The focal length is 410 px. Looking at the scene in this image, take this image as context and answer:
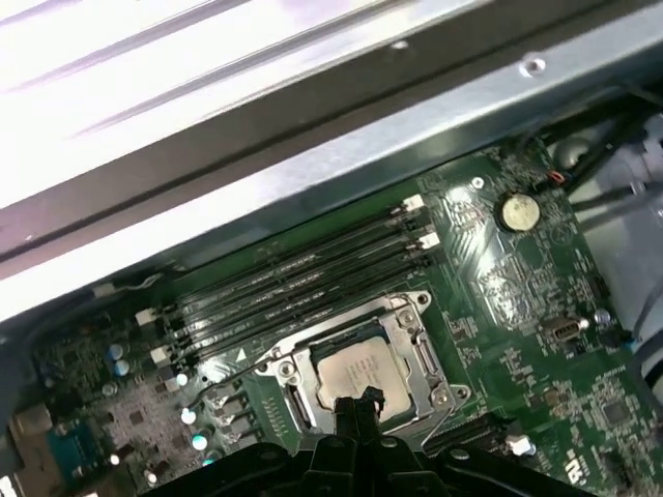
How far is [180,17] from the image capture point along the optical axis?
0.242 m

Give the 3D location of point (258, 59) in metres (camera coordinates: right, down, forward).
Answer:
(-0.043, -0.116, 0.244)

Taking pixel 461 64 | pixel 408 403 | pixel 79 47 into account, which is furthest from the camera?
pixel 79 47

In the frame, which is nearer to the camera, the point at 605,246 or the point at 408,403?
the point at 408,403

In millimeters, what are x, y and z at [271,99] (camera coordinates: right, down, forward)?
(-10, -27, 72)

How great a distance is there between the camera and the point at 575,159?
0.240 metres

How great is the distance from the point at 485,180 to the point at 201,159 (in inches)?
7.49

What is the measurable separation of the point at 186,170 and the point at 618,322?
9.75 inches

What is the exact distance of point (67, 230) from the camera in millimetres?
73

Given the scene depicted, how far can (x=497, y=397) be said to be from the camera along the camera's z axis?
0.741ft

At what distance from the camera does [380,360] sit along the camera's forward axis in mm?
217

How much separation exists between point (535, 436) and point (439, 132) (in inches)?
8.53

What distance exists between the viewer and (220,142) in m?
0.072

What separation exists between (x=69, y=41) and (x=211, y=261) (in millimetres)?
157

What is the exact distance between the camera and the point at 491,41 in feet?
0.239

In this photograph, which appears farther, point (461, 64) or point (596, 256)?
point (596, 256)

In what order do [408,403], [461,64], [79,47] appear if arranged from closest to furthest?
[461,64] < [408,403] < [79,47]

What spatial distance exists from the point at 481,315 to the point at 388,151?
177 mm

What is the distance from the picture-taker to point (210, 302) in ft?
0.733

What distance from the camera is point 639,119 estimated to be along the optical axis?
0.751 ft

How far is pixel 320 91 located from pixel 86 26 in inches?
9.56

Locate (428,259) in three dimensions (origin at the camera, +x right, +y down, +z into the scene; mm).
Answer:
(53, 3, 224)
